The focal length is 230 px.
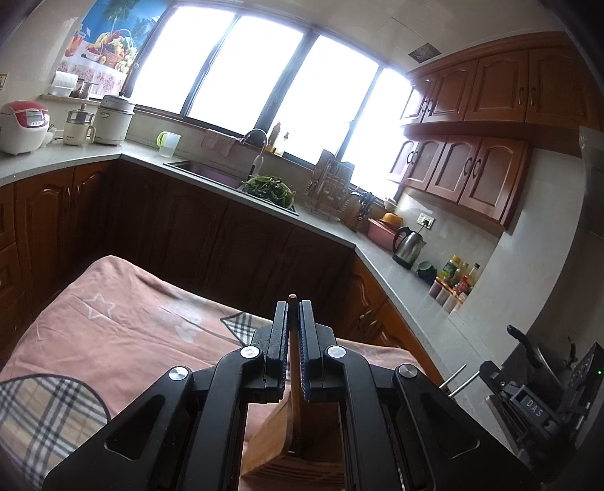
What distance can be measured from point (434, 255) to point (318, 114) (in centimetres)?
137.6

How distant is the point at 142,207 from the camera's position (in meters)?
1.090

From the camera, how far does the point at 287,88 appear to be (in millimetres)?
1548

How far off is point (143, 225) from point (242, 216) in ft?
1.936

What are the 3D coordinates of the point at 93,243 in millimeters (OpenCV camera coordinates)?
(-1153, -24, 1001)

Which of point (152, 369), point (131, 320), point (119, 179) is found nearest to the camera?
point (152, 369)

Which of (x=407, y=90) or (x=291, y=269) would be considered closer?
(x=291, y=269)

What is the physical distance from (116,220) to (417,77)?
7.894 ft

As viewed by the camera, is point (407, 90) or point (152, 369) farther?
point (407, 90)

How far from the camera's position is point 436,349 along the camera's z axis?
525mm

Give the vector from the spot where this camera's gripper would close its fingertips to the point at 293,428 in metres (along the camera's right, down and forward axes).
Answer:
(0.003, 0.097, 0.003)

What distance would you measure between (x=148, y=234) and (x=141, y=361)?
111.2cm

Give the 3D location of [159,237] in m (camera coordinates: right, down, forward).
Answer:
(-0.738, -0.057, 1.167)

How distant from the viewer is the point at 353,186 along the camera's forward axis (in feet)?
6.128

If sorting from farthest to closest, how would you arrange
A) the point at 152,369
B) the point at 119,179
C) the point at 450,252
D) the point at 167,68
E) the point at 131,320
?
the point at 167,68, the point at 450,252, the point at 119,179, the point at 131,320, the point at 152,369

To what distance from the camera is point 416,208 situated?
164.4 centimetres

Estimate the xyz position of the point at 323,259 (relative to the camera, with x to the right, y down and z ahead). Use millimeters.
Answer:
(179, 62, 1270)

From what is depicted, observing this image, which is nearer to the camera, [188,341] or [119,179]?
[188,341]

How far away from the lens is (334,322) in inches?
44.92

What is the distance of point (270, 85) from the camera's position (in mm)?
1539

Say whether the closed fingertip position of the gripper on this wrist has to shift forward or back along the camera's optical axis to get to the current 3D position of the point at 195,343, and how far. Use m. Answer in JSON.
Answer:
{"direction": "forward", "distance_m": 0.200}

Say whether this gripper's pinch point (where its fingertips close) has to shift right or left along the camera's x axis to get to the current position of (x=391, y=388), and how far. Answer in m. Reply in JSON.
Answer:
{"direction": "right", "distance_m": 0.034}

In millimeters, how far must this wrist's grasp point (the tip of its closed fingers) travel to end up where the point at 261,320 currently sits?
346

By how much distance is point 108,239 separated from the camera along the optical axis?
1.124 meters

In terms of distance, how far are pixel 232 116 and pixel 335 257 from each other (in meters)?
1.361

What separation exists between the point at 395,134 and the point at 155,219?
75.15 inches

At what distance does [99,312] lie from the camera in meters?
0.267
